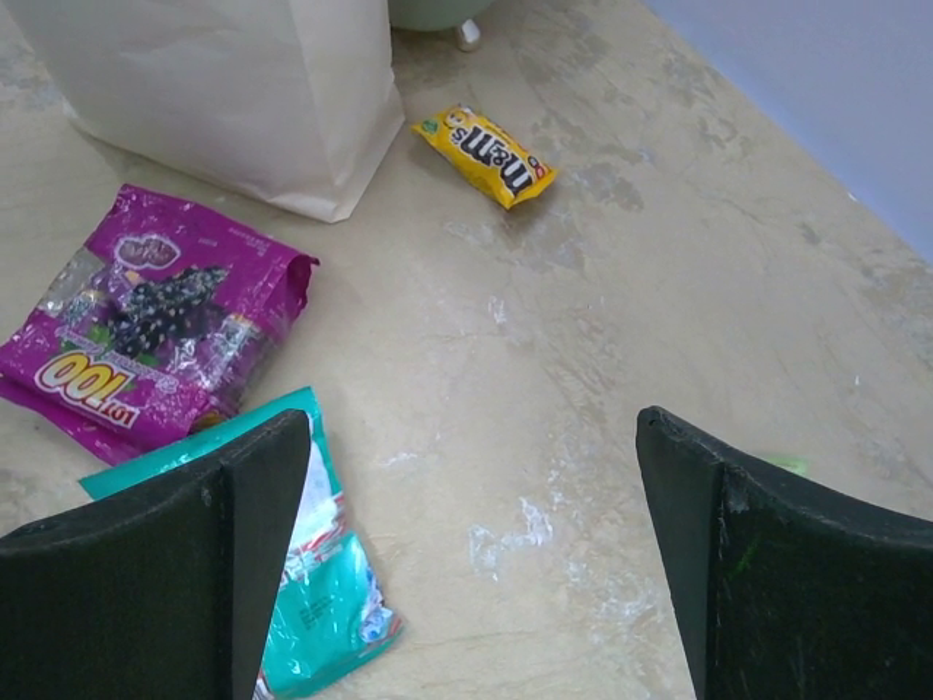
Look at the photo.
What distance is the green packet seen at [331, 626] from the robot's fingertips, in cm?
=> About 23.2 centimetres
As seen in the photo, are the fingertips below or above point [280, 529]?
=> Above
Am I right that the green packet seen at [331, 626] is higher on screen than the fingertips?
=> No
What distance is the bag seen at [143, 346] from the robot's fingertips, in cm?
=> About 28.7 centimetres
